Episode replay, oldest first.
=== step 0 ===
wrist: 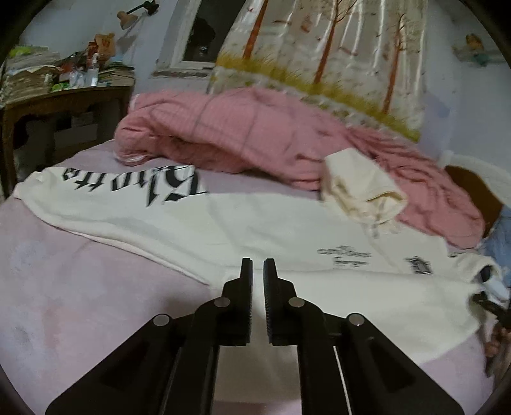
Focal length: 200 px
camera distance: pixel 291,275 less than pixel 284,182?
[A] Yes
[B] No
A
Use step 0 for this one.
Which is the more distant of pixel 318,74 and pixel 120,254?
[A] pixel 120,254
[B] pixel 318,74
B
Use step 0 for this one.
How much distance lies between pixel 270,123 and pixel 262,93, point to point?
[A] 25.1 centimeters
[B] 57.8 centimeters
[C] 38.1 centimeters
A
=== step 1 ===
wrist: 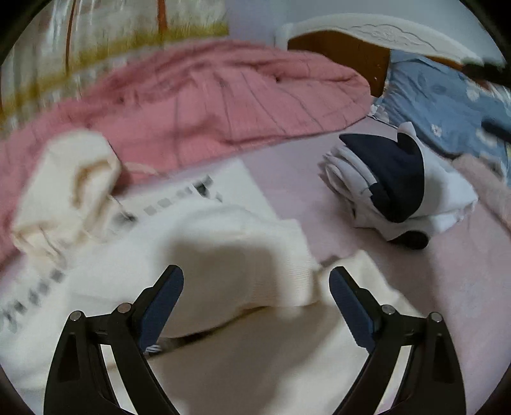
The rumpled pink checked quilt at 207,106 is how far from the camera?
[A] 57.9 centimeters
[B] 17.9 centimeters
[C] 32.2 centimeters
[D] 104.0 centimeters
C
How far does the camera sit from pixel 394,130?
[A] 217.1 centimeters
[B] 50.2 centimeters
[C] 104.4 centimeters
B
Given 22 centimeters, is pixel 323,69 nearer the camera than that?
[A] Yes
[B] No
B
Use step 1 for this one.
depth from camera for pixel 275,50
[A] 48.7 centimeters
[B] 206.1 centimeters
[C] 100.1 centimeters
A
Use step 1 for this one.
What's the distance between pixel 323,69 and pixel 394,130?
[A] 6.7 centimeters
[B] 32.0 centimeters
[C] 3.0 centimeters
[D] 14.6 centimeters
B
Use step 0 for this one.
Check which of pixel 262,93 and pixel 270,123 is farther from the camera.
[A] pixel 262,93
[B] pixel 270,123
A
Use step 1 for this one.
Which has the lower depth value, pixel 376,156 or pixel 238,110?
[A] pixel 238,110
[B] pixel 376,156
B
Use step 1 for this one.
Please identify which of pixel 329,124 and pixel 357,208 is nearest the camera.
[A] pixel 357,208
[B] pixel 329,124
A
